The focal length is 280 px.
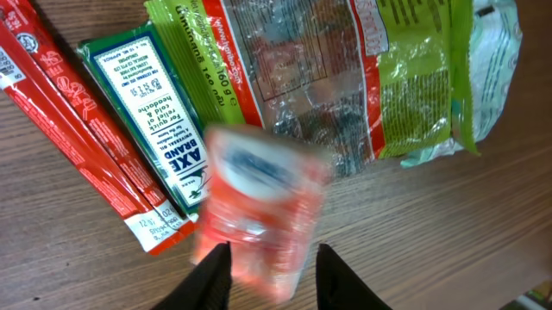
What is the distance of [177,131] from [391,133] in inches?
5.10

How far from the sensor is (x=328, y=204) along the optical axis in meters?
0.23

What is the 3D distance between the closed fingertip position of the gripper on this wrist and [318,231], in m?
0.14

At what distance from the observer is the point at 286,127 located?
0.523ft

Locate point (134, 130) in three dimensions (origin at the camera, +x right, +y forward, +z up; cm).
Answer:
(-6.5, 13.0, 1.1)

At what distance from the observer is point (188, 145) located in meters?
0.14

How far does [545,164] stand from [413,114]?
0.29 meters

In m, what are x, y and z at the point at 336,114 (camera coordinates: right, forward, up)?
(0.038, 0.167, 0.024)

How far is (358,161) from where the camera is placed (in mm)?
186

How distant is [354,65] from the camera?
156 millimetres

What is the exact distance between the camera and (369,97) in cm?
16.6

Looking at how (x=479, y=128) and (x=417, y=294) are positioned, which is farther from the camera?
(x=417, y=294)

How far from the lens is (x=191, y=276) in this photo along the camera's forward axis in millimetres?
68

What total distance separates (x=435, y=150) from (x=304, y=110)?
4.63 inches

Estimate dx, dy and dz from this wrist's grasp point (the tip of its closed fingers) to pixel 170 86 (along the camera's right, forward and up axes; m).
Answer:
(-0.047, 0.032, 0.066)

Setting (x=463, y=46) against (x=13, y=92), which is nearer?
(x=13, y=92)

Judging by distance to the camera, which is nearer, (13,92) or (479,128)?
(13,92)

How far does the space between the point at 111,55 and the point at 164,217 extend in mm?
90

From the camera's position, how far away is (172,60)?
0.13m

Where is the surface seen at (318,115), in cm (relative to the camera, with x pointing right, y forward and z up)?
(2.7, 16.4, 2.3)

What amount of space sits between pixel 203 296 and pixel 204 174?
0.296 feet

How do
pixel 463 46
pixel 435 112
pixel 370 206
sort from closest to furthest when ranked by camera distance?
1. pixel 463 46
2. pixel 435 112
3. pixel 370 206

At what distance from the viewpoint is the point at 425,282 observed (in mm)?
323

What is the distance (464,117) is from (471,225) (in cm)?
21.2

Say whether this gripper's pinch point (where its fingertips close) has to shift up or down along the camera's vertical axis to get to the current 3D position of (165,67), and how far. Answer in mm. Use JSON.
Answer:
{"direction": "up", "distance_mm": 73}

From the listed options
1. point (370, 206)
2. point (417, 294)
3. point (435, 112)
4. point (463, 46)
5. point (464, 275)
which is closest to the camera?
point (463, 46)

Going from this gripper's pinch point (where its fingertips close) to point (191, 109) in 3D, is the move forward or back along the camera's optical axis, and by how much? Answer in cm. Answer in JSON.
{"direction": "forward", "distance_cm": 4.0}
